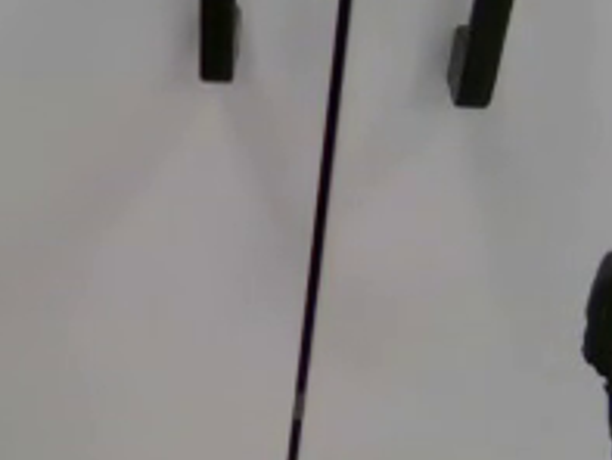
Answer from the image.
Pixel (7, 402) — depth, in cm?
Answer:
Close to 43.9 cm.
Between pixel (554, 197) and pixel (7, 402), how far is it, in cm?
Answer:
I'd say 24.5 cm.
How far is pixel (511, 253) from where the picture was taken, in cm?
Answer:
I'd say 37.8 cm.
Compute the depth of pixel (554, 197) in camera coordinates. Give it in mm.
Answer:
Depth: 366 mm.
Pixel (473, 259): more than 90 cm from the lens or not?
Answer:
No
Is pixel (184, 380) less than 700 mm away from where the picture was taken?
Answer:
Yes
